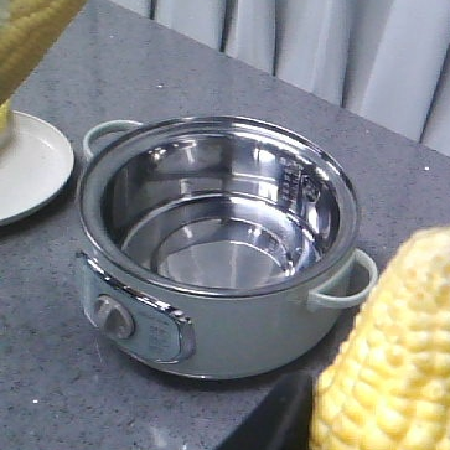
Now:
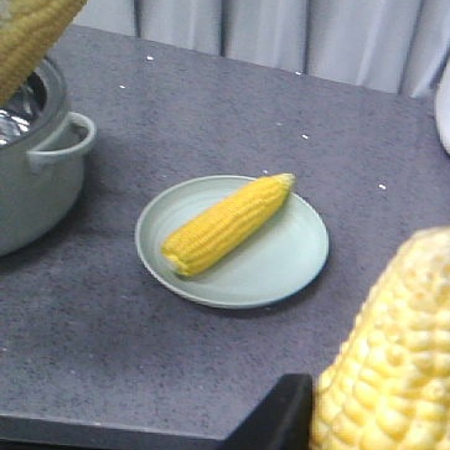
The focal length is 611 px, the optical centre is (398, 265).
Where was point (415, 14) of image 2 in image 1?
out of view
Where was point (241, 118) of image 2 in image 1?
out of view
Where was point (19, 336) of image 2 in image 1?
out of view
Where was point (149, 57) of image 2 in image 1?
[426, 168]
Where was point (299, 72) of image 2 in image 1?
out of view
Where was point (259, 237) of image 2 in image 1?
out of view
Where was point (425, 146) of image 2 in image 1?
out of view
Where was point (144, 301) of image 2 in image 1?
out of view
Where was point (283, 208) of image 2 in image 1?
out of view
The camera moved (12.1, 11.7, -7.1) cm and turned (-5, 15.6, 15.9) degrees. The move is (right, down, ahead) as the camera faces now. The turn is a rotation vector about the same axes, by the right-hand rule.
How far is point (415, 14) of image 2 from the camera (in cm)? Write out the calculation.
Same point in image 1: out of view, so can't triangulate
Depth ≈ 88.7 cm
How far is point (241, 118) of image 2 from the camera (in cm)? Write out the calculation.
Same point in image 1: out of view, so can't triangulate
Depth ≈ 83.4 cm
